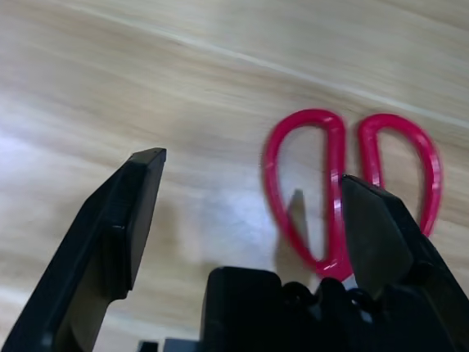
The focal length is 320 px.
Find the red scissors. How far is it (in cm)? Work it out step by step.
Position in the image: (334, 266)
Edge pixels: (302, 111), (309, 265)
Size in pixels = sqrt((309 - 302)^2 + (265 - 111)^2) = 154 px
Physical size: about 7.4 cm
Depth = focal length * physical size / size in pixels = 320 * 7.4 / 154 = 15.4 cm
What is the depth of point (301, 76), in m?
0.17
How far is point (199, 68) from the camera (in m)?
0.17
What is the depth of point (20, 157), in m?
0.15
